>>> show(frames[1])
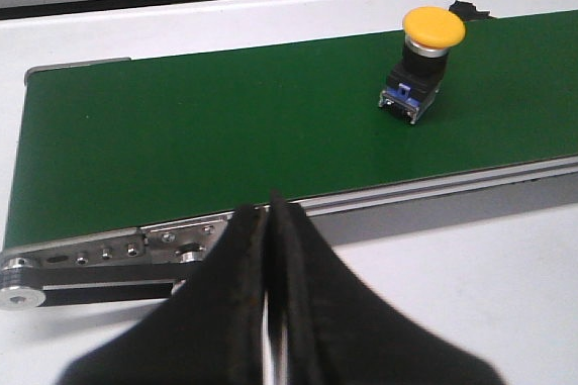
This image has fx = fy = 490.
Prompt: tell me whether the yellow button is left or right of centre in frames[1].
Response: right

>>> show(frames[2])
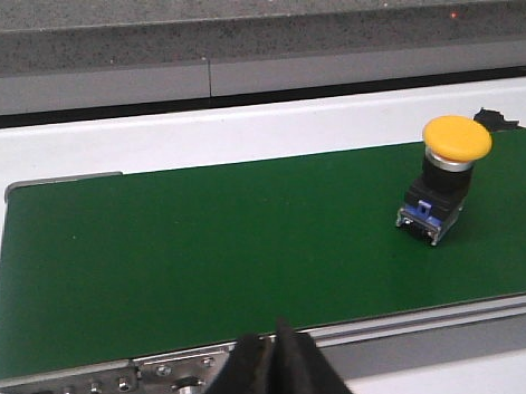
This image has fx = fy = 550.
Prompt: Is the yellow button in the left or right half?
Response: right

